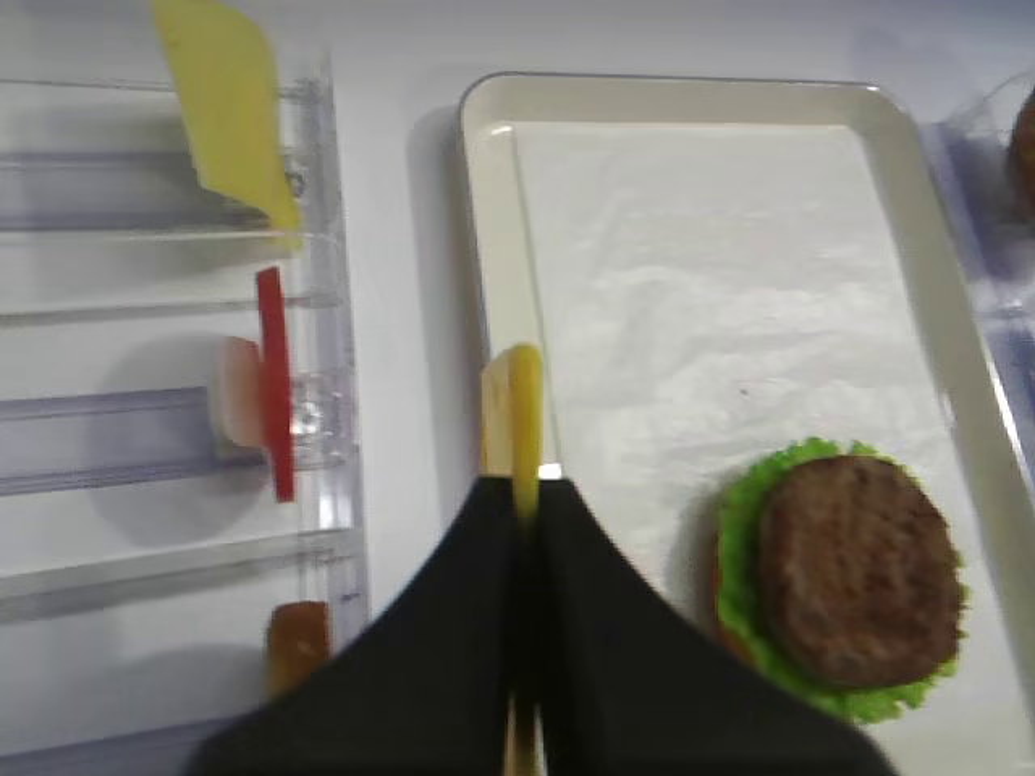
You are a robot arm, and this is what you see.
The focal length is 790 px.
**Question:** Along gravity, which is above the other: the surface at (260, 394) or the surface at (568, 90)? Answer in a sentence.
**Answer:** The one that's higher is the surface at (260, 394).

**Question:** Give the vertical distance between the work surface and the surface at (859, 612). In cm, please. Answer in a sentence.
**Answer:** Measured up from the work surface, the surface at (859, 612) is at 4.6 cm.

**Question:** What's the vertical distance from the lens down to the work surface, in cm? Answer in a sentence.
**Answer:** The camera is 33.1 cm above the work surface.

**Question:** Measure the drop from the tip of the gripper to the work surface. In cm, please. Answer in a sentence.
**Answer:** The tool tip's height over the work surface is 21.0 cm.

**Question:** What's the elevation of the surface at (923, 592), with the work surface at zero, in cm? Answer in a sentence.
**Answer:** Measured up from the work surface, the surface at (923, 592) is at 4.5 cm.

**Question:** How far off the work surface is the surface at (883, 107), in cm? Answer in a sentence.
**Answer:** Relative to the work surface, the height of the surface at (883, 107) is 1.5 cm.

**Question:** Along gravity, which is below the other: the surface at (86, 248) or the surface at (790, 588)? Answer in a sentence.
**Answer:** Of the surface at (86, 248) and the surface at (790, 588), the surface at (86, 248) is lower.

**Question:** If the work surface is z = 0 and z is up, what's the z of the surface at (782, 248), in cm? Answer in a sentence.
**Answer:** The surface at (782, 248) is 0.0 cm above the work surface.

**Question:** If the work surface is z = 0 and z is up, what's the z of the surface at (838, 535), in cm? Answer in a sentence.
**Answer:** The surface at (838, 535) is 4.6 cm above the work surface.

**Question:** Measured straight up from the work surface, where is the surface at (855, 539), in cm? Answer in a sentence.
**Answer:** The surface at (855, 539) is 4.6 cm above the work surface.

